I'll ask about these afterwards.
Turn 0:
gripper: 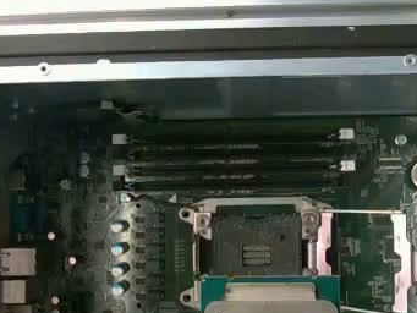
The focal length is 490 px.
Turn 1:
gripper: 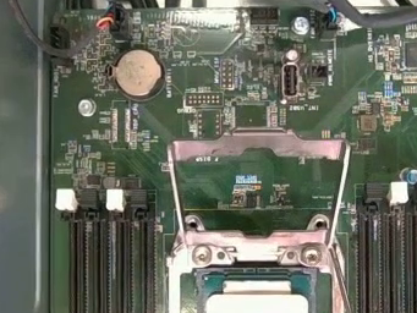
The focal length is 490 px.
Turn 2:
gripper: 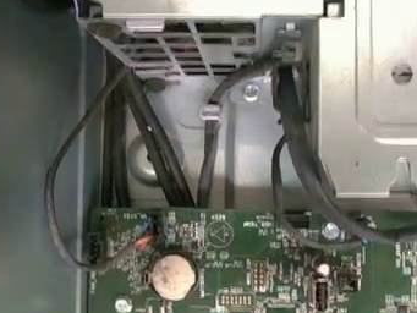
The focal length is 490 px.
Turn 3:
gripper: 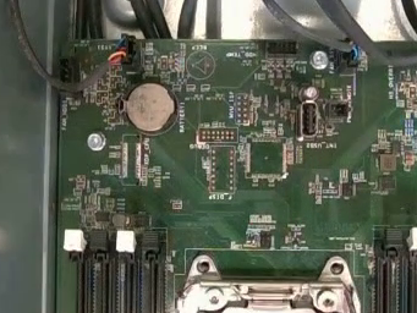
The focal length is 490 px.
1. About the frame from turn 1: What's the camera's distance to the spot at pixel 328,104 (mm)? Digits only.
210
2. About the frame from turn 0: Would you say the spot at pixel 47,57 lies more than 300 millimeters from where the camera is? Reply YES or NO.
NO.
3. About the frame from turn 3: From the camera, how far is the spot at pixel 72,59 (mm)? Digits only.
208
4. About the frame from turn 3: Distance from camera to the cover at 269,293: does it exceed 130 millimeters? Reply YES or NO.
YES.
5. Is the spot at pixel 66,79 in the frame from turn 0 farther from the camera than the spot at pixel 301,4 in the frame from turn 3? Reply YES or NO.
NO.
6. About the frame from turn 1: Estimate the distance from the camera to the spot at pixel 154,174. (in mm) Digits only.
215
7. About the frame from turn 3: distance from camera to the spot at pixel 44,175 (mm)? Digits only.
204
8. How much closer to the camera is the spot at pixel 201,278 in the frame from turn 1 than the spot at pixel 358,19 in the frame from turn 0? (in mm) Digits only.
144
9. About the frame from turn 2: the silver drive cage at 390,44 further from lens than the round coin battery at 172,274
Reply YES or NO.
NO.
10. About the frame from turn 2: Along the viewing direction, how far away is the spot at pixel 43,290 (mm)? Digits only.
185
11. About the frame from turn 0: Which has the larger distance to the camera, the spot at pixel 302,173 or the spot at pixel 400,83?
spot at pixel 302,173
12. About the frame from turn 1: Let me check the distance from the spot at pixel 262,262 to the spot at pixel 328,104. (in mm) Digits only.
74
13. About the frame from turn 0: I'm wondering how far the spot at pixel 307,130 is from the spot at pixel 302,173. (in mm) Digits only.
29
